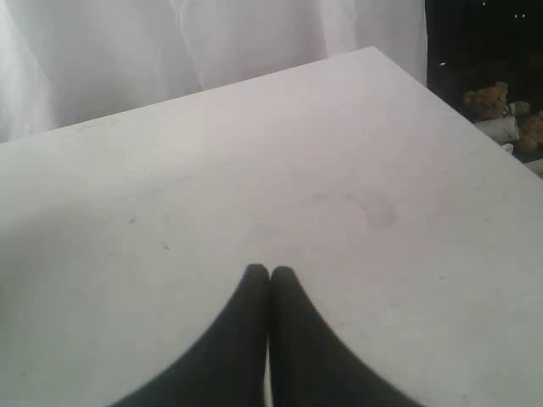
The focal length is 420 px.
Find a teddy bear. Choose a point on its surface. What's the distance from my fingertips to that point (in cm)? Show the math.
Where the fingertips would meet: at (268, 296), depth ≈ 12.0 cm
Teddy bear: at (487, 102), depth ≈ 144.6 cm
Ahead = object depth − fingertip depth = 144.6 − 12.0 = 132.6 cm
Right of the fingertips ≈ 74.3 cm
Down from the fingertips ≈ -31.8 cm
Straight-line distance = √(ahead² + right² + down²) = √(132.6² + 74.3² + (-31.8)²) = 155.3 cm
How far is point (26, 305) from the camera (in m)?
0.375
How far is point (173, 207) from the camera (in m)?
0.448
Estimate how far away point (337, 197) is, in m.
0.405
